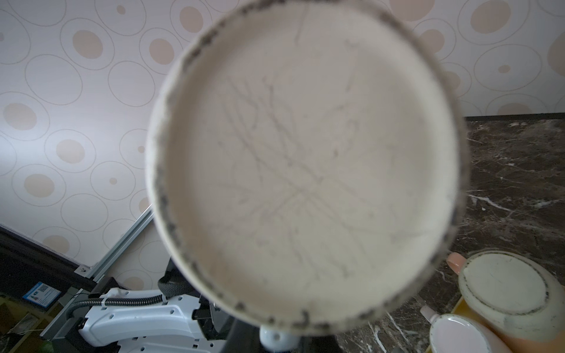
> Please report the distance between the lens and point [85, 198]. Use centimeters.
53.2 cm
> How far does the camera sit from point [149, 318], in centimeters?
28.1 cm
> depth of point [211, 24]
Use centimeters.
54.2 cm
> Now find how far point [211, 24] is from point [451, 323]. Use centimeters.
74.6 cm
> Checking: how far is point [451, 323] from my camera right now, in centimeters?
23.2 cm
> How far is point [51, 255] from where the picture was taken, in centimeters?
52.2 cm
